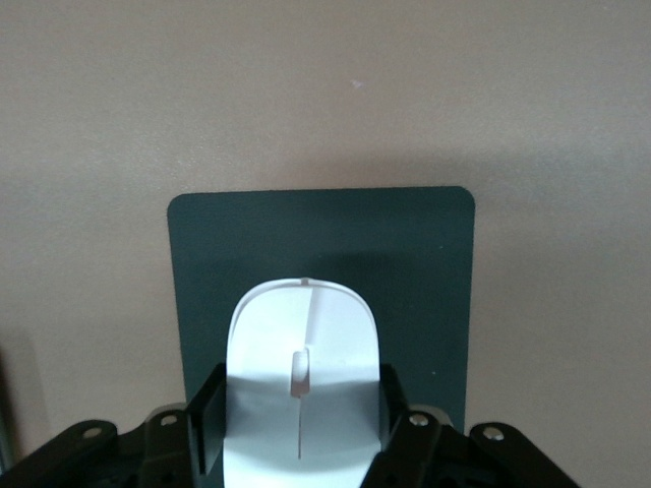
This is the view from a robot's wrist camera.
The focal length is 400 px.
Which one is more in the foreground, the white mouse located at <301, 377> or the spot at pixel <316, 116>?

white mouse located at <301, 377>

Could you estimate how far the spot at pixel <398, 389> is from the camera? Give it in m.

0.137

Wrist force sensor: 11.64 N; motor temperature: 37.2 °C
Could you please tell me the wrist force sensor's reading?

11.64 N

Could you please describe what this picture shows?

A white computer mouse sits on a dark green rounded-corner pad on a beige surface, with a black gripper finger on either side of it.

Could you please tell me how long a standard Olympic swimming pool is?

50 metres

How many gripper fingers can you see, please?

Two fingers

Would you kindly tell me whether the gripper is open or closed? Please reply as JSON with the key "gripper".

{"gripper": "open"}

